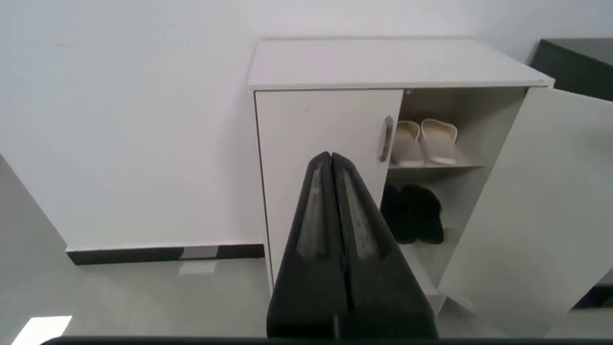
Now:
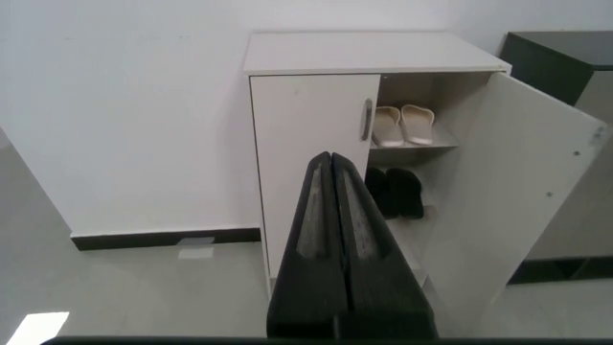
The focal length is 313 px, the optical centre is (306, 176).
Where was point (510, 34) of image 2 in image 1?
[543, 41]
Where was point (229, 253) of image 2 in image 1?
[232, 270]
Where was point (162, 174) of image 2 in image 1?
[161, 188]
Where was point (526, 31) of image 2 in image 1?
[562, 38]
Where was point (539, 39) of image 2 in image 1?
[578, 48]
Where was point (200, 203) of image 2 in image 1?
[202, 218]
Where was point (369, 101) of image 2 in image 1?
[389, 118]
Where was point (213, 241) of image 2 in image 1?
[215, 256]
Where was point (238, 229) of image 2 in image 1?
[242, 245]
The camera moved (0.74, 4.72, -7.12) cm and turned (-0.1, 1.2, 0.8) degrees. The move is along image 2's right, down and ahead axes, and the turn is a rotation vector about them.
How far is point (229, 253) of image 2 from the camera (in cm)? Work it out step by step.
Match in image 1: (232, 270)
Lens distortion: small
Without the rotation = (232, 270) rotated by (0.1, -1.2, -0.8) degrees = (226, 271)
Disparity in y = 271 - 253 = 18 px
Pixels from centre = 271 - 176 = 95 px
Depth = (focal length * move down - pixels from centre * move ahead) / disparity = (313 * 4.72 - 95 * (-7.12)) / 18 = (1477.36 - (-676.4)) / 18 = 2153.76 / 18 = 119.7 cm
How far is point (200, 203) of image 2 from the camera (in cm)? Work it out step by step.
Match in image 1: (202, 218)
Lens distortion: small
Without the rotation = (202, 218) rotated by (0.1, -1.2, -0.8) degrees = (195, 219)
Disparity in y = 219 - 203 = 16 px
Pixels from centre = 219 - 176 = 43 px
Depth = (focal length * move down - pixels from centre * move ahead) / disparity = (313 * 4.72 - 43 * (-7.12)) / 16 = (1477.36 - (-306.16)) / 16 = 1783.52 / 16 = 111.5 cm
